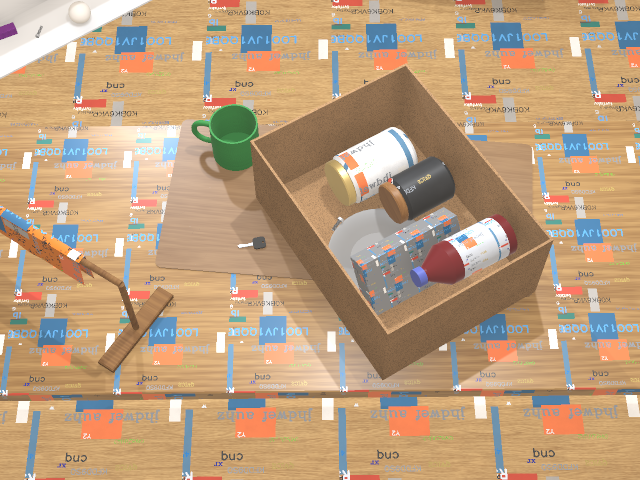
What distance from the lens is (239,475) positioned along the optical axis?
8.642 feet

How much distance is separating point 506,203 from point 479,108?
147.8 cm

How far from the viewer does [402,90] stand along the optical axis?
6.196ft

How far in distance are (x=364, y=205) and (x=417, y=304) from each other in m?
0.207

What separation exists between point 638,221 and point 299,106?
147.8 cm

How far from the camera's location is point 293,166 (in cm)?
188.5

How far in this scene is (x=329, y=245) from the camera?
1.830 metres

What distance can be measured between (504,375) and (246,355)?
410mm

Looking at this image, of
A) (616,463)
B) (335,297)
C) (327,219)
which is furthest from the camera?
(616,463)

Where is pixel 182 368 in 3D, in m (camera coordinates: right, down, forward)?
(-0.218, 0.204, 1.748)

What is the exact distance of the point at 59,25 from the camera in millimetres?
3329

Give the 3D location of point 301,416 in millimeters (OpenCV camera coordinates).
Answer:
(-46, 434, 2708)

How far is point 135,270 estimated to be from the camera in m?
1.837

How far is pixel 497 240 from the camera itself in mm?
1713

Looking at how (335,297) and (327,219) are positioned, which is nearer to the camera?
(335,297)

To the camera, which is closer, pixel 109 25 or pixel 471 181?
pixel 471 181

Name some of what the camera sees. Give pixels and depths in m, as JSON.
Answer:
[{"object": "mug", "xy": [230, 130], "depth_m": 1.962}, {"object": "bottle", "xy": [467, 252], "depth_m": 1.694}]

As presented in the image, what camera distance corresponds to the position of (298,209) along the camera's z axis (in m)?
1.694
